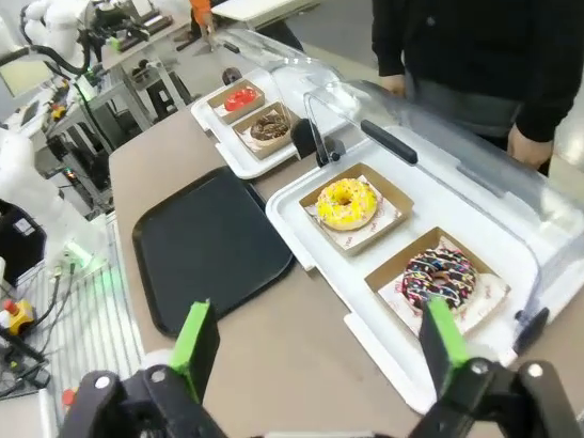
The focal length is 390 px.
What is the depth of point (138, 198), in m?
0.846
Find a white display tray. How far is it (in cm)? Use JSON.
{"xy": [442, 207], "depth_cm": 56.3}
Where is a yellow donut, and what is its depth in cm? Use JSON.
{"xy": [347, 203], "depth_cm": 60.3}
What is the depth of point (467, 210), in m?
0.544
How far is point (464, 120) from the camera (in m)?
0.735
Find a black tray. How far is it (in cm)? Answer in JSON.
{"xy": [207, 243], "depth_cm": 67.1}
